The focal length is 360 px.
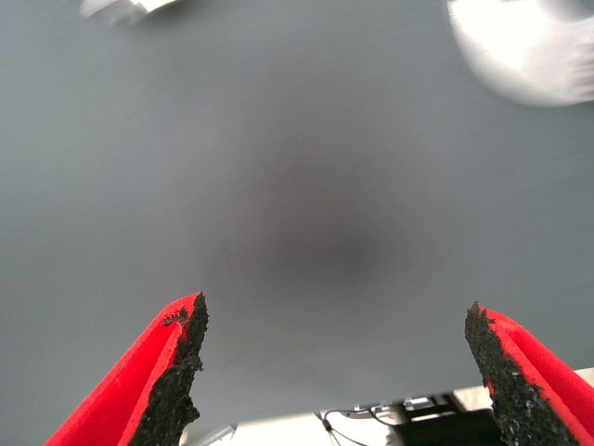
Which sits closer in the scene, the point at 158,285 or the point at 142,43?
the point at 142,43

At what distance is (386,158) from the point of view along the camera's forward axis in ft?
0.732

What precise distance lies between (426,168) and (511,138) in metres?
0.055

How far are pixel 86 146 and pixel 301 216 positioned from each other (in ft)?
0.439

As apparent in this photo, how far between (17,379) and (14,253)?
0.106m

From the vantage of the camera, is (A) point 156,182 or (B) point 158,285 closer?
(A) point 156,182

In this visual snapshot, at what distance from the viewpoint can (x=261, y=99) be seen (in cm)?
20.7

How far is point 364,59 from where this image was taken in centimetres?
20.2

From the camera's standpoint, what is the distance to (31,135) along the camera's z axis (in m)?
0.207

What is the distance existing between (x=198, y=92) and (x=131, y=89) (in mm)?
37

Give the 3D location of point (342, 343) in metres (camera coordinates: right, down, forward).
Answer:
(0.029, 0.086, 0.270)

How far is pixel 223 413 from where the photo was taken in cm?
28.8

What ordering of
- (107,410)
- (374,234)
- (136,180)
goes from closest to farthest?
(107,410), (136,180), (374,234)

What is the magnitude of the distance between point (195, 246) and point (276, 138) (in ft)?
0.286

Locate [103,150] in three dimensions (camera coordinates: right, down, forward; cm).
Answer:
(-11.8, -4.6, 21.2)

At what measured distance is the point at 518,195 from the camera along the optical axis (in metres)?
0.236

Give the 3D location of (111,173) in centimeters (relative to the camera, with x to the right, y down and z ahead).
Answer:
(-11.5, -3.3, 21.6)

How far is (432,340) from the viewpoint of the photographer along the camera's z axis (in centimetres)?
27.4

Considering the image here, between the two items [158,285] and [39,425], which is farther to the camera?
[39,425]

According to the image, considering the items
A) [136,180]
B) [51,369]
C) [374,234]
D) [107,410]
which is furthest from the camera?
[51,369]

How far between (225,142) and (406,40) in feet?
0.384

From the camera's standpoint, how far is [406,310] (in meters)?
0.263

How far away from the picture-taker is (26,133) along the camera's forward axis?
20.7 centimetres
